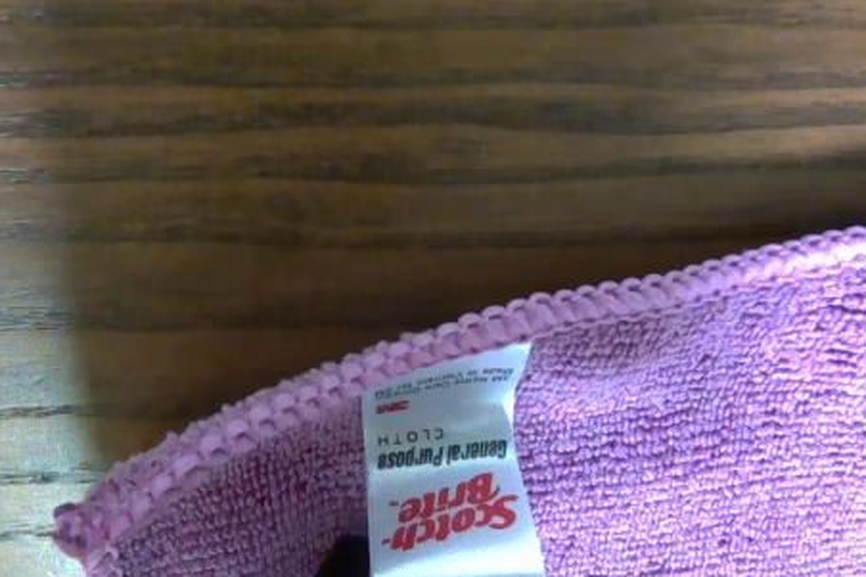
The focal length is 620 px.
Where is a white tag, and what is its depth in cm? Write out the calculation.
Pixel: (453, 530)
Opposite edges: (368, 477), (517, 465)
Size in the image = sqrt((517 - 368)**2 + (477 - 465)**2) = 149 px
Physical size ~ 2.0 cm
Depth = focal length * physical size / size in the image = 620 * 2.0 / 149 = 8.3 cm
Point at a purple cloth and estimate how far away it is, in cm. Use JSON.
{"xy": [746, 401], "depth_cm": 9.0}
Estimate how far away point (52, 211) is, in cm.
7.4
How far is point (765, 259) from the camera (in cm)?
8.3
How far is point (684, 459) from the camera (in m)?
0.092
